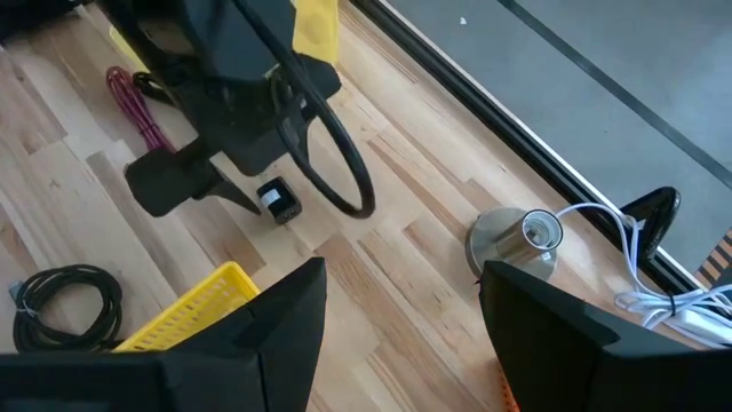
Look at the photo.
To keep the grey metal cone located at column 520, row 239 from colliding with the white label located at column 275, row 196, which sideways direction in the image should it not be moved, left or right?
left

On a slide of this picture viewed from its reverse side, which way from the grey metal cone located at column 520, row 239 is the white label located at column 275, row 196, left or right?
right

